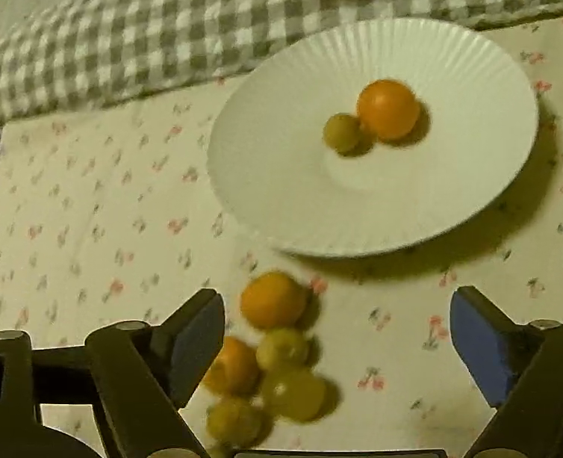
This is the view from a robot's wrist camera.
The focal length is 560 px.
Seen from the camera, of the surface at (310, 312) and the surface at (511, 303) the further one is the surface at (310, 312).
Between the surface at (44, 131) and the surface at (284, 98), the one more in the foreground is the surface at (284, 98).
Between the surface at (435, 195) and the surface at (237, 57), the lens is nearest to the surface at (435, 195).
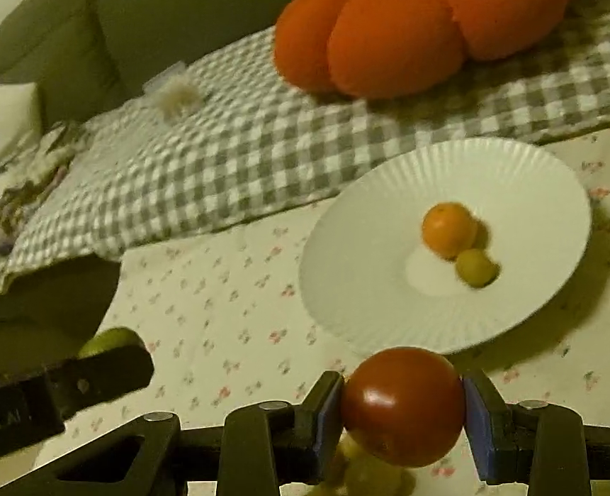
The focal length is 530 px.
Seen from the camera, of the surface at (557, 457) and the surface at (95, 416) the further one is the surface at (95, 416).
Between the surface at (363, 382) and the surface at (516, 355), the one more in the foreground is the surface at (363, 382).
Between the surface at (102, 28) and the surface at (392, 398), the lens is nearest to the surface at (392, 398).
